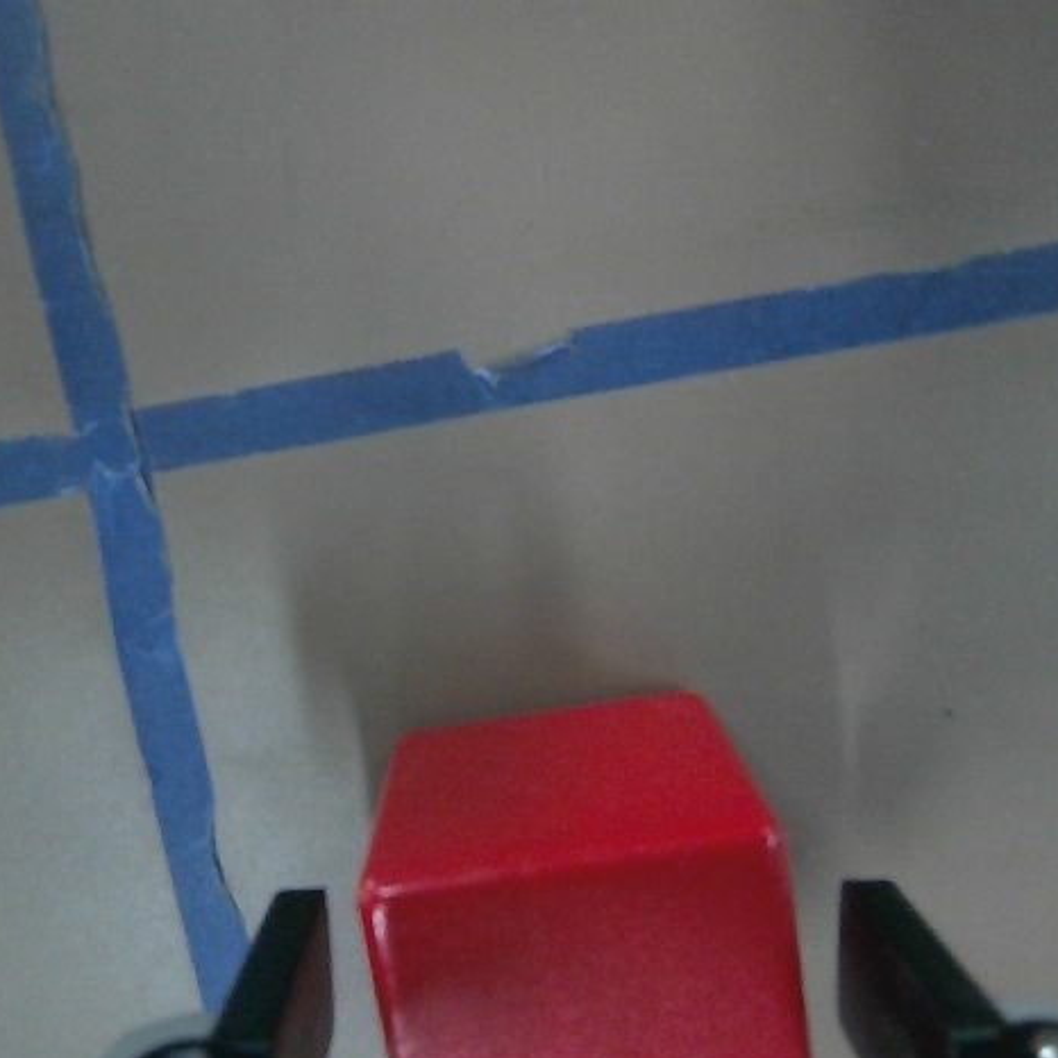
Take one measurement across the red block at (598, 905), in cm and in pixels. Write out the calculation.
True size ≈ 4.8 cm
Opposite edges: (366, 930), (788, 886)
Size in pixels = √((788 − 366)² + (930 − 886)²) = 424 px
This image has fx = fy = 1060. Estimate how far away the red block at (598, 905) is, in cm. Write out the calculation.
Depth = focal length × true size ÷ size in pixels = 1060 × 4.8 ÷ 424 = 12.0 cm
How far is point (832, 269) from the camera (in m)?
0.154
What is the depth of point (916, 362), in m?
0.157
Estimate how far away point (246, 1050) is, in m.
0.108
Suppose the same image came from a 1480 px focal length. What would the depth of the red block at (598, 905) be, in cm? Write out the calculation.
Depth = focal length × true size ÷ size in pixels = 1480 × 4.8 ÷ 424 = 16.8 cm
